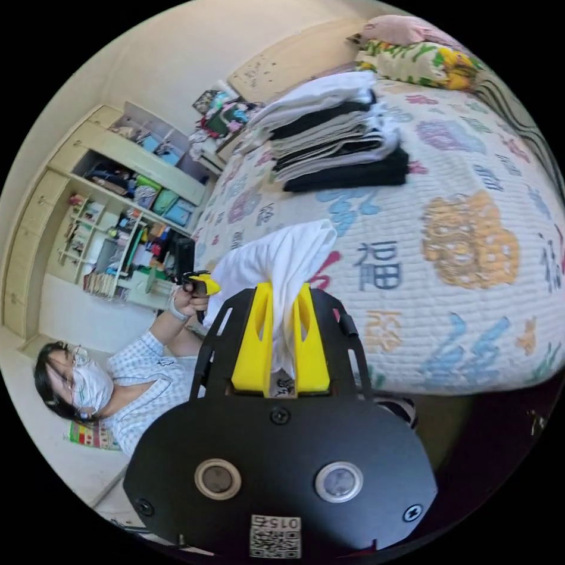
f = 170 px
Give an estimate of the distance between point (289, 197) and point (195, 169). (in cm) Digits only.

256.7

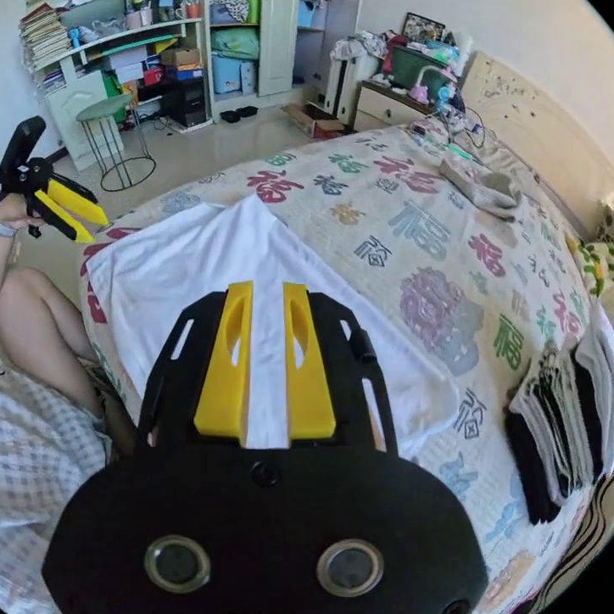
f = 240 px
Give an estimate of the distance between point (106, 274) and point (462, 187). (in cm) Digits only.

81.0

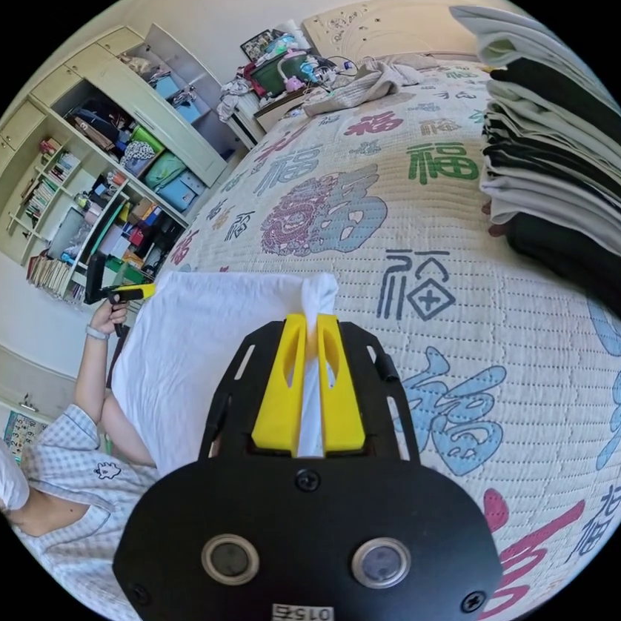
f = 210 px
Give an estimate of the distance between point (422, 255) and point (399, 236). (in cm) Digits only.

2.9

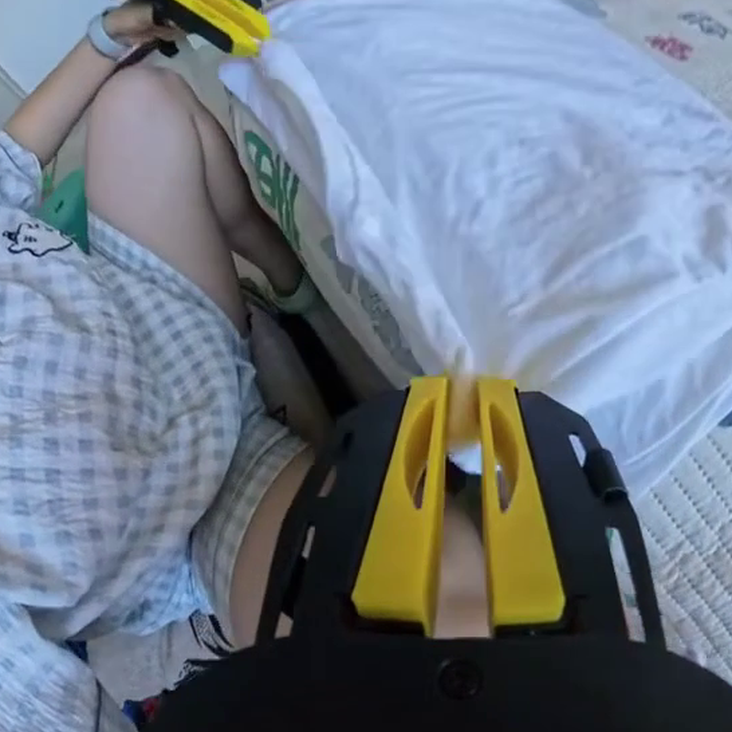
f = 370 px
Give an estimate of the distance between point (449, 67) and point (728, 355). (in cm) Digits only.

24.6

